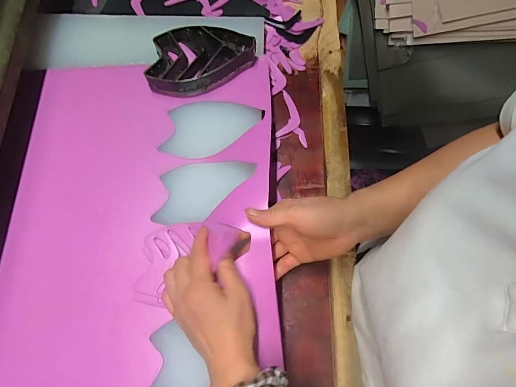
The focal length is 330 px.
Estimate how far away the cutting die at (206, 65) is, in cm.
45.2
